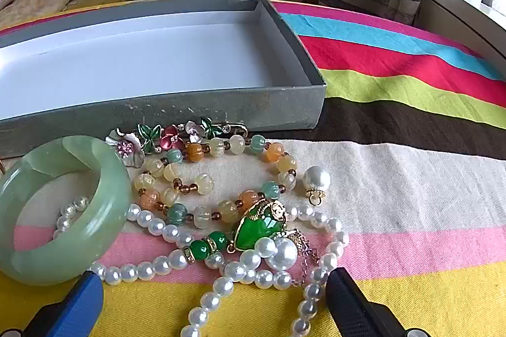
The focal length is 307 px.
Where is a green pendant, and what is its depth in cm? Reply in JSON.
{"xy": [258, 228], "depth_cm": 12.3}
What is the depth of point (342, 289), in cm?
9.7
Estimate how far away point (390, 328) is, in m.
0.07
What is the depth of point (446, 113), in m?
0.20
